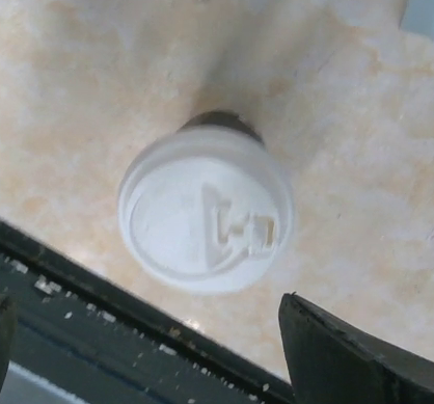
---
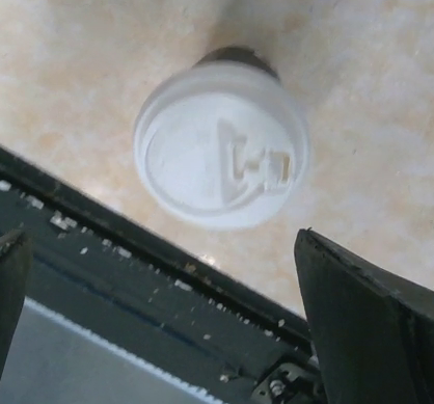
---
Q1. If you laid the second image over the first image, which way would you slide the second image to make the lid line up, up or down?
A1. down

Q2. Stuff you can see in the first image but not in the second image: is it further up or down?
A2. up

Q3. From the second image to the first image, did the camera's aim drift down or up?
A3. up

